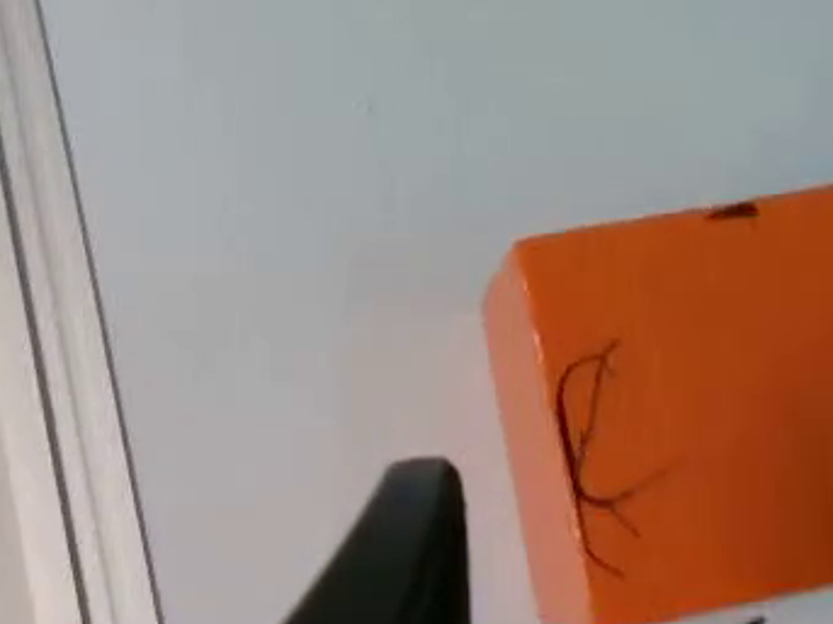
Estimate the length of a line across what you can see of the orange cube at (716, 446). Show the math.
Real size ≈ 5.1 cm
Opposite edges: (667, 214), (750, 601)
Size in the image = √((750 - 667)² + (601 - 214)²) = 396 px
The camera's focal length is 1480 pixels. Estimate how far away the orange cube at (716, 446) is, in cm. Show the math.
Depth = focal length · real size / size in the image = 1480 · 5.1 / 396 = 19.1 cm
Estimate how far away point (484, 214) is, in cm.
26.0
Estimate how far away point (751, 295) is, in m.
0.203
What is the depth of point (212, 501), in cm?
23.7
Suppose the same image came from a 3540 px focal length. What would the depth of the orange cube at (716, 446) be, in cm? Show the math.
Depth = focal length · real size / size in the image = 3540 · 5.1 / 396 = 45.6 cm
